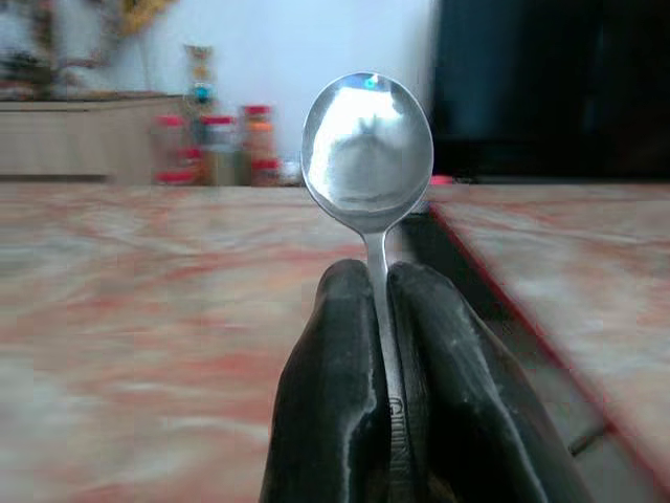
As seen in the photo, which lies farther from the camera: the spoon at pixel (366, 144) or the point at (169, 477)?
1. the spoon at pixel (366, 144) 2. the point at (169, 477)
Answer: 2
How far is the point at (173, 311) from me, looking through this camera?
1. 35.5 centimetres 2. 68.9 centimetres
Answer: 1
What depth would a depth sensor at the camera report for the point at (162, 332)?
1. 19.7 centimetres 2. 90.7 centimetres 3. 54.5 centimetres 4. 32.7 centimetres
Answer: 4
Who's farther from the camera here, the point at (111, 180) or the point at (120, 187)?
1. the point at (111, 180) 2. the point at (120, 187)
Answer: 1
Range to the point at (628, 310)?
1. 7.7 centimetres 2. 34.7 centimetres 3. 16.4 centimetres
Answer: 2
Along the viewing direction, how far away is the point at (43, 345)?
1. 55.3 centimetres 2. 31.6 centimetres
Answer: 2
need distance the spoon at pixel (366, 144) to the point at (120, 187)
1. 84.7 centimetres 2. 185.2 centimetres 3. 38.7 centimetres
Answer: 1
